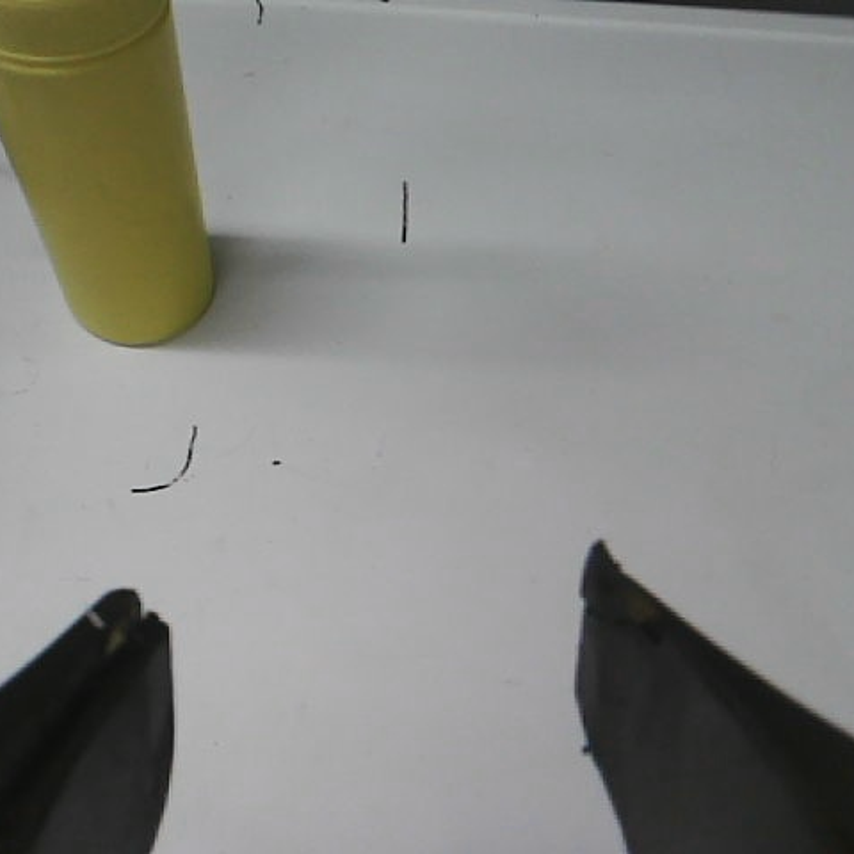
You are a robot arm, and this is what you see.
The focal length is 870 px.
How far must I translate sideways so my jaws align with the bottle at 79,75? Answer in cm. Roughly is fine. Spell it out.
Answer: Left eight centimetres
How far is it, along the gripper's heading, from the fingertips to the bottle at 79,75? Answer in cm. Roughly is fine. Spell it out.
Answer: Seventeen centimetres
According to the camera on the gripper, do we move up or down to point at the bottle at 79,75?
Answer: Up
